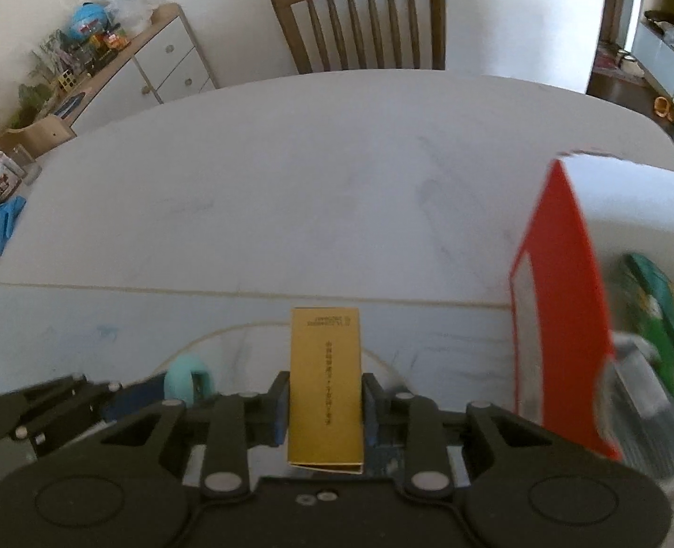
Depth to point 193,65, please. 93.1 cm
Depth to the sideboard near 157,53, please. 74.9 cm
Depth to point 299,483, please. 5.5 cm
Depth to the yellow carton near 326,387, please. 12.5 cm
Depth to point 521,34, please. 78.1 cm
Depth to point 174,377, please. 16.4 cm
